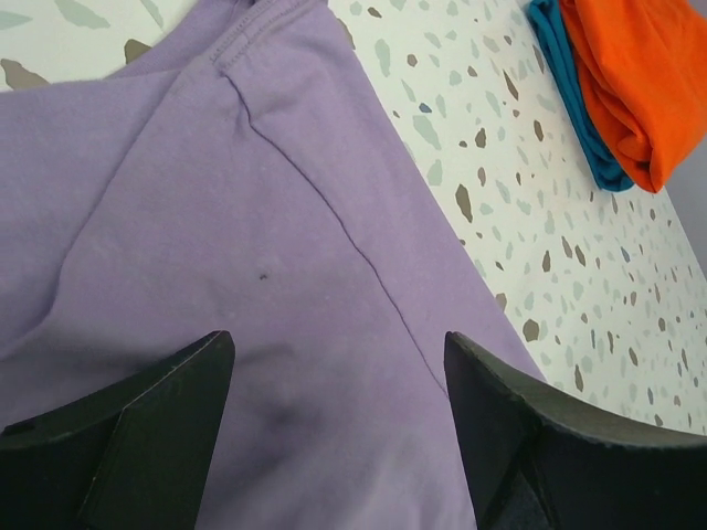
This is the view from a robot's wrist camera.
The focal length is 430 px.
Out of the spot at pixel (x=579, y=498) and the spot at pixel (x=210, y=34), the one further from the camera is the spot at pixel (x=210, y=34).
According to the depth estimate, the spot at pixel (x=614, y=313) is 39 centimeters from the camera.
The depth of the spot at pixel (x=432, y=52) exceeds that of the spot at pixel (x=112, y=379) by 15 centimeters.
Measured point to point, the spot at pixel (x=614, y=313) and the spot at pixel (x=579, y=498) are 39 centimeters apart.
